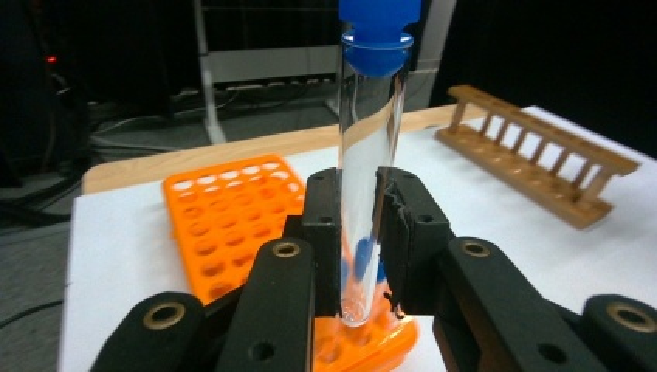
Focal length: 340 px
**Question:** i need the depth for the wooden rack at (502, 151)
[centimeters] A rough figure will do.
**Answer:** 50 cm.

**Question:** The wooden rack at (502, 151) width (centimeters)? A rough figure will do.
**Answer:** 9 cm.

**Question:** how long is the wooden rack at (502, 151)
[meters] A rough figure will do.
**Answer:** 0.21 m.

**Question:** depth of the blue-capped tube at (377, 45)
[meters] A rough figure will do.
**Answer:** 0.06 m.

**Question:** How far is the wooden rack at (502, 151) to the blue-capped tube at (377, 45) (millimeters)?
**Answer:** 508 mm.

